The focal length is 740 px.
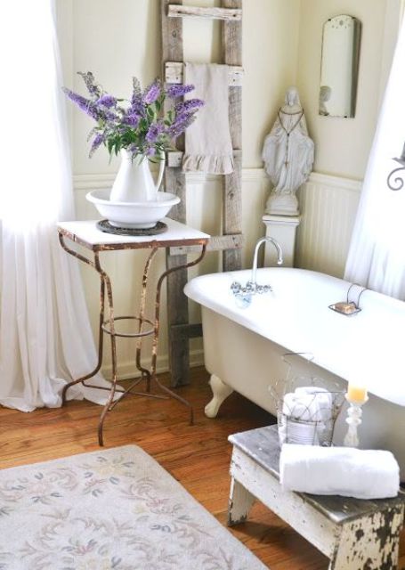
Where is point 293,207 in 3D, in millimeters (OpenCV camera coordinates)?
(487, -418, 3998)

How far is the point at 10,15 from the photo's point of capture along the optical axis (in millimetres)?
3123

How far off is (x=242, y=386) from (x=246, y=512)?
0.73m

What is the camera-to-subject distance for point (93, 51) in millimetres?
3447

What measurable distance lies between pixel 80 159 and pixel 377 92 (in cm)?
144

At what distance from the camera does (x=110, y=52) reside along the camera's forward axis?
11.4 feet

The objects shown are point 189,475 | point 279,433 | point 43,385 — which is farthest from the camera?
point 43,385

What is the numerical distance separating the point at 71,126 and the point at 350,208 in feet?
4.68

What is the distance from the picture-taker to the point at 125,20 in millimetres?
3494

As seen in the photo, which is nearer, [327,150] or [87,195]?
[87,195]

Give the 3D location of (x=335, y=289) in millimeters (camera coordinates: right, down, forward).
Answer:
(629, 23, 3533)

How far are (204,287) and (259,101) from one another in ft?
3.75

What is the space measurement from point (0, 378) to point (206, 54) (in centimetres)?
188

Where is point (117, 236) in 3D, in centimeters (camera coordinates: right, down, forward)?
(-35, -20, 307)

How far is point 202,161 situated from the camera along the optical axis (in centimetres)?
372

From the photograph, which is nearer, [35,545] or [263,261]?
[35,545]

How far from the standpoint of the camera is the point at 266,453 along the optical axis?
2406 millimetres

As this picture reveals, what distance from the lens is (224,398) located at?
11.3ft

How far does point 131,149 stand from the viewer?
9.92 ft

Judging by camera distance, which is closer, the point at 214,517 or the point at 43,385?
the point at 214,517

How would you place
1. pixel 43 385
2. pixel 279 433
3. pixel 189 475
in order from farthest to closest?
pixel 43 385 → pixel 189 475 → pixel 279 433

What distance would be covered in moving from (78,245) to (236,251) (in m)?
0.85

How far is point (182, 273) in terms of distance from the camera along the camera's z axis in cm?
381
